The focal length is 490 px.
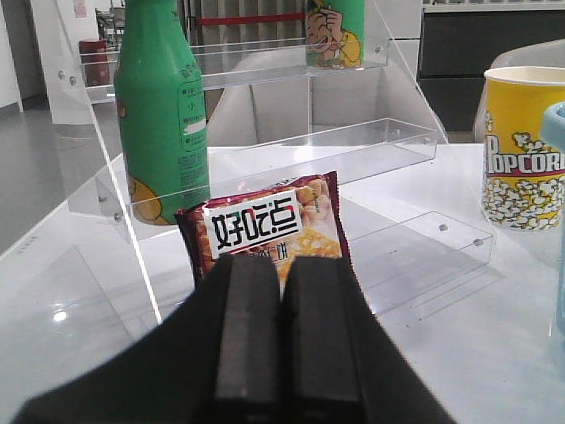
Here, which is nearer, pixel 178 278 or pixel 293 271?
pixel 293 271

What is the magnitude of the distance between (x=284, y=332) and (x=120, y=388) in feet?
0.106

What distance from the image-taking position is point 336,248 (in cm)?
41.4

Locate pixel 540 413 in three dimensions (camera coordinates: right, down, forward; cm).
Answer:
(17.4, 13.5, 34.2)

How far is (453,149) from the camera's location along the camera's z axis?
88.7 centimetres

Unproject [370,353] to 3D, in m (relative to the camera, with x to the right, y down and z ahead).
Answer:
(0.014, 0.023, 0.082)

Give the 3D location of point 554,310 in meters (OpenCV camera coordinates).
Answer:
(0.242, 0.087, 0.446)

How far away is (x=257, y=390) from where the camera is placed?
0.240 ft

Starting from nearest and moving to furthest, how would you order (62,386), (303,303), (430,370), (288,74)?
1. (62,386)
2. (303,303)
3. (430,370)
4. (288,74)

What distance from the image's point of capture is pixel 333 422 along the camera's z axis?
7.1 cm

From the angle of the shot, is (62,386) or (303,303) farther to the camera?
(303,303)

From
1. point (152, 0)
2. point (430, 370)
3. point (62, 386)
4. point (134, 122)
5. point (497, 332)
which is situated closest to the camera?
point (62, 386)

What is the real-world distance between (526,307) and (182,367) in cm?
45.0

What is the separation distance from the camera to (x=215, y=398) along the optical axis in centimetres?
7.1

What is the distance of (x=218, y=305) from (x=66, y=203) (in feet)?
2.208

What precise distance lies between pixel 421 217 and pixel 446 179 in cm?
15.6

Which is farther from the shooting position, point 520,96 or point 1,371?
point 520,96

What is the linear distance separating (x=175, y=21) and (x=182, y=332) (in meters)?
0.319

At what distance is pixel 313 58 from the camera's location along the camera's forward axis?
53.0cm

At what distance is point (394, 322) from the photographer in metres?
0.435

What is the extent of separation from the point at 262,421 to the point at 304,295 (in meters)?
0.029

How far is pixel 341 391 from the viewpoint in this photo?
72 millimetres

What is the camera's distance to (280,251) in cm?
38.2
